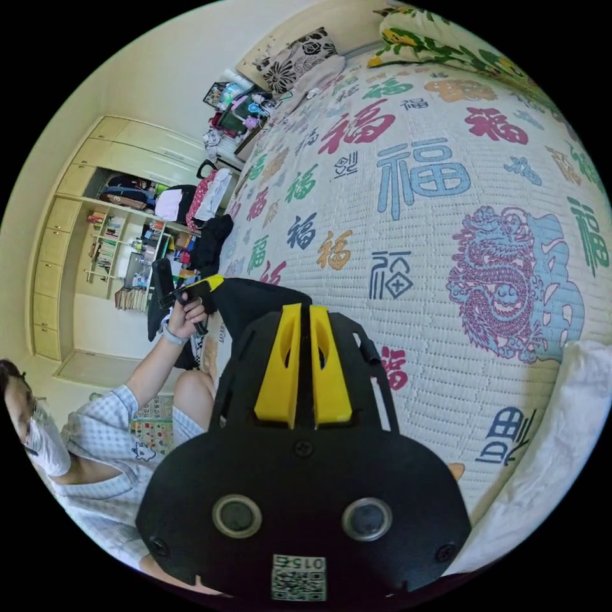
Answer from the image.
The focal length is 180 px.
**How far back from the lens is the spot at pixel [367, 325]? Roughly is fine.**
Approx. 21 cm

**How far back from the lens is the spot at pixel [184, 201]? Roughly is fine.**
Approx. 135 cm

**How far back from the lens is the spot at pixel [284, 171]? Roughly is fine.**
Approx. 46 cm

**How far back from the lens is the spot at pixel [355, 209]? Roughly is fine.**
Approx. 25 cm

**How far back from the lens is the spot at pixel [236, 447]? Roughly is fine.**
Approx. 4 cm

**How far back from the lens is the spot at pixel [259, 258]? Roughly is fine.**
Approx. 44 cm

